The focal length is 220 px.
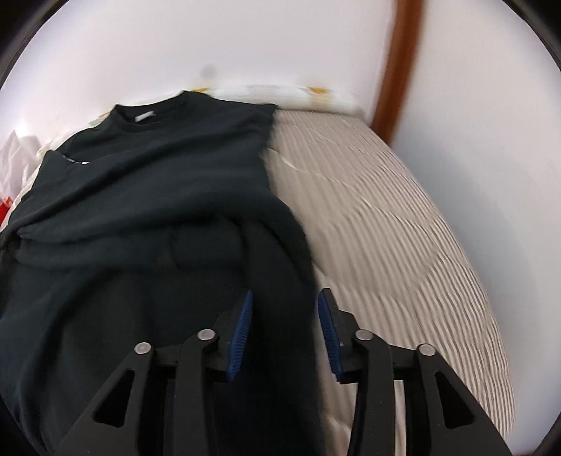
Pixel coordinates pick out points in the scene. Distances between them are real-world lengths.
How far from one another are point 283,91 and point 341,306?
0.43m

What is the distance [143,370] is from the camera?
49mm

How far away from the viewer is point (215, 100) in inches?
13.49

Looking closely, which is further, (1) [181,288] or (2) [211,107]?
(2) [211,107]

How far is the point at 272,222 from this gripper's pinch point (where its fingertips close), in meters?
0.06

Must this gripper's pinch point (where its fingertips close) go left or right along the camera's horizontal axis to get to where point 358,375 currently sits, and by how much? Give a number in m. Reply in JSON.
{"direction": "right", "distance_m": 0.025}

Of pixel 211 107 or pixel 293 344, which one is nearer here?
pixel 293 344

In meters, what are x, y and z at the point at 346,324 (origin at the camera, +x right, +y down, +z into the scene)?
(0.026, 0.038, 0.083)

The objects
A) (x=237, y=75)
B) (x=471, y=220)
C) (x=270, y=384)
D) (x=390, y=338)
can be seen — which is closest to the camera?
(x=270, y=384)

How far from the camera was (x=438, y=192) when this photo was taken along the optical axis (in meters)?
0.37

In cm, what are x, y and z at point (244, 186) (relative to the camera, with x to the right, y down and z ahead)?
(-3.5, -4.1, 18.2)

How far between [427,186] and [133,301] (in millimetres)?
538

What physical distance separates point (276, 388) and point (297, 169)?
0.24 m

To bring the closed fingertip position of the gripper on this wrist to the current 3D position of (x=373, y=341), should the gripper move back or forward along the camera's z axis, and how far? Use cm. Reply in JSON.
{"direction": "back", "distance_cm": 5.9}

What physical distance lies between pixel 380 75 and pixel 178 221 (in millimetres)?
554

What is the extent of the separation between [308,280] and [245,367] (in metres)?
0.07

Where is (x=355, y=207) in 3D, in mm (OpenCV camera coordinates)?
(77, -29, 230)

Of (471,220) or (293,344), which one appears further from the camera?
(471,220)

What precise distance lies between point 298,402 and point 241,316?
0.251 feet

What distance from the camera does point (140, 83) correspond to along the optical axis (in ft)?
1.03

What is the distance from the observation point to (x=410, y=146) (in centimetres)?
43.6

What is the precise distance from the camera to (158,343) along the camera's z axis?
0.374 ft

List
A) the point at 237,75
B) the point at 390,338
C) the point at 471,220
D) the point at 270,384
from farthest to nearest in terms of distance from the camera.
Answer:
the point at 237,75
the point at 471,220
the point at 390,338
the point at 270,384

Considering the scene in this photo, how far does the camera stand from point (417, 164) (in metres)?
0.42

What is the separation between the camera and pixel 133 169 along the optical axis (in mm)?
220

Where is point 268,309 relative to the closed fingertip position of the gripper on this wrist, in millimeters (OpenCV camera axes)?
(-12, 11, 3)

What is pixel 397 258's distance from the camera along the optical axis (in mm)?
189
